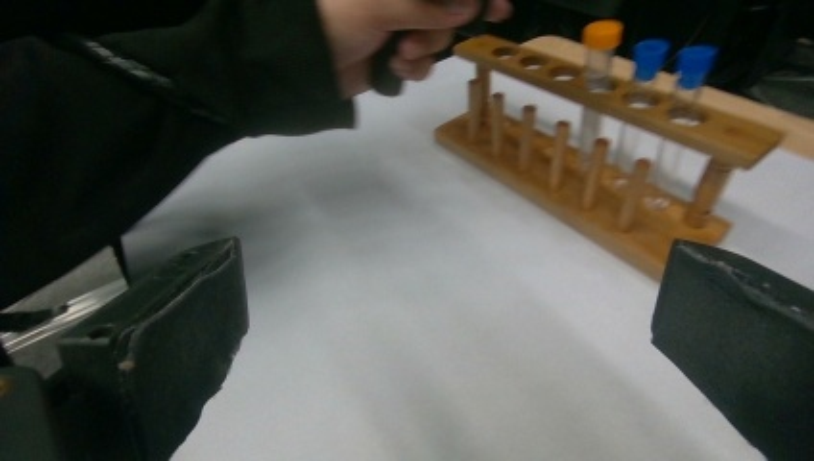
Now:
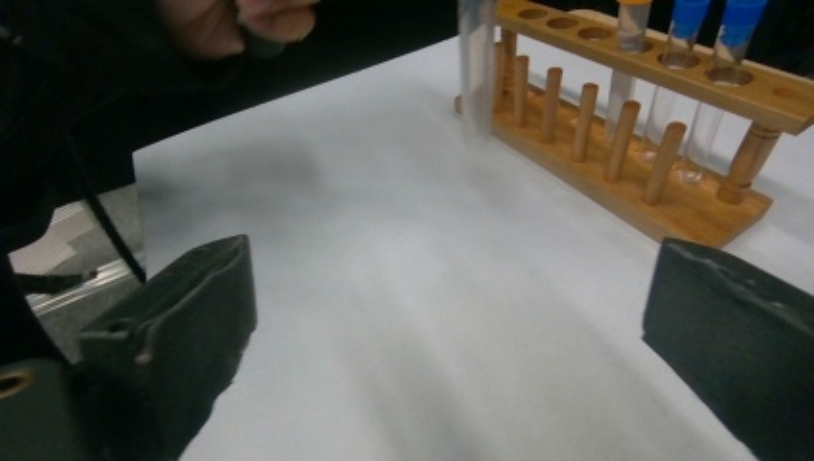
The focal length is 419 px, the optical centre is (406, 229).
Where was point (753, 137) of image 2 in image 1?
[711, 171]
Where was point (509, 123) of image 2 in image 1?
[488, 155]
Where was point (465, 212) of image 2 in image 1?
[451, 243]
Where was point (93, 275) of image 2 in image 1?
[63, 309]
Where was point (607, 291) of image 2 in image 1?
[589, 316]
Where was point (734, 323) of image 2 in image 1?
on the gripper
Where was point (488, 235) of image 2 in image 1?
[474, 265]
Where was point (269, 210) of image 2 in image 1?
[259, 247]
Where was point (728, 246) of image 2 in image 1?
hidden
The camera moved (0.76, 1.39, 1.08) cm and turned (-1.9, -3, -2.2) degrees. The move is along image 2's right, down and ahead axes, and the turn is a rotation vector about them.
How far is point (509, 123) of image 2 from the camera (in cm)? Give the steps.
Match in image 1: (488, 155)
Lens distortion: small
Without the rotation = (488, 155) rotated by (1.9, 3, 2.2) degrees = (515, 143)
Shift in y = 143 - 123 = 20 px
Pixels from centre = 143 - 229 = -86 px
Depth = (focal length · move down - pixels from centre · move ahead) / shift = (419 · 1.39 - (-86) · 1.08) / 20 = (582.41 - (-92.88)) / 20 = 675.29 / 20 = 33.8 cm
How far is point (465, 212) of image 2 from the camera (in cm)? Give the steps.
Match in image 1: (451, 243)
Lens distortion: small
Without the rotation = (451, 243) rotated by (1.9, 3, 2.2) degrees = (473, 231)
Shift in y = 231 - 212 = 19 px
Pixels from centre = 231 - 229 = 2 px
Depth = (focal length · move down - pixels from centre · move ahead) / shift = (419 · 1.39 - 2 · 1.08) / 19 = (582.41 - 2.16) / 19 = 580.25 / 19 = 30.5 cm
